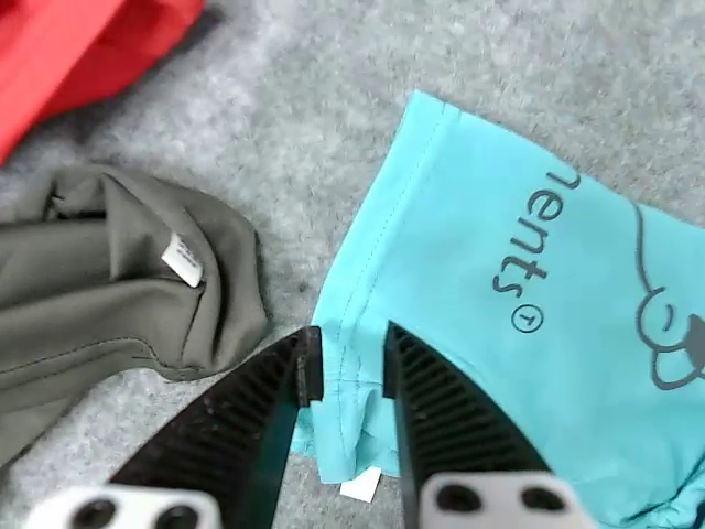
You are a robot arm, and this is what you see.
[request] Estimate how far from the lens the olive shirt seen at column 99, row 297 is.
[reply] roughly 16.2 centimeters
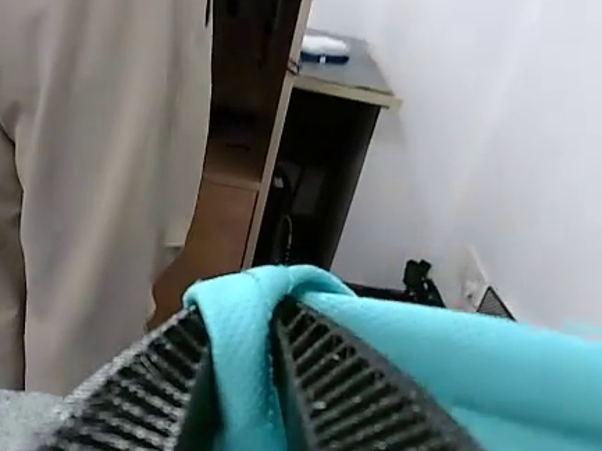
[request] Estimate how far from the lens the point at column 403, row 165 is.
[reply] roughly 126.0 centimeters
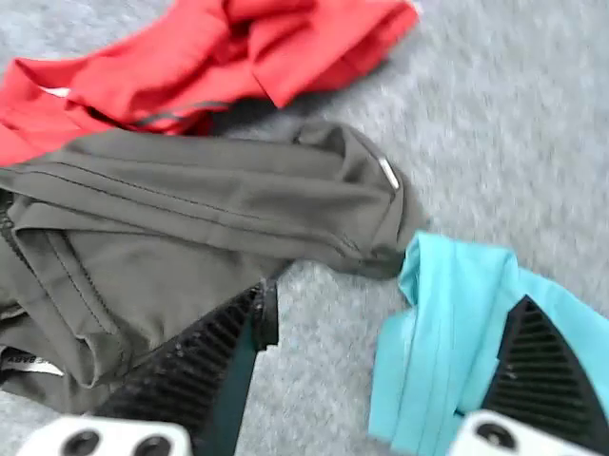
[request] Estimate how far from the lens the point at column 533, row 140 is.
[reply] roughly 26.8 centimeters
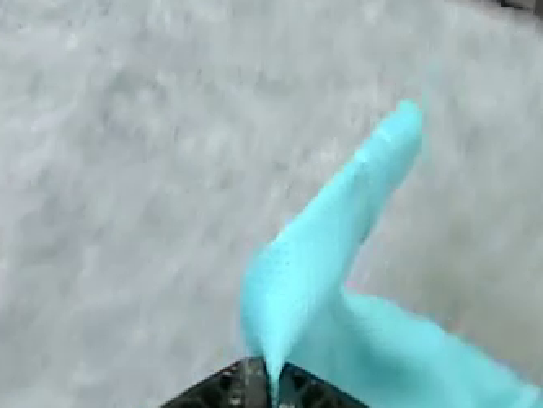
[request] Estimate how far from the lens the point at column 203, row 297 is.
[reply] roughly 28.5 centimeters
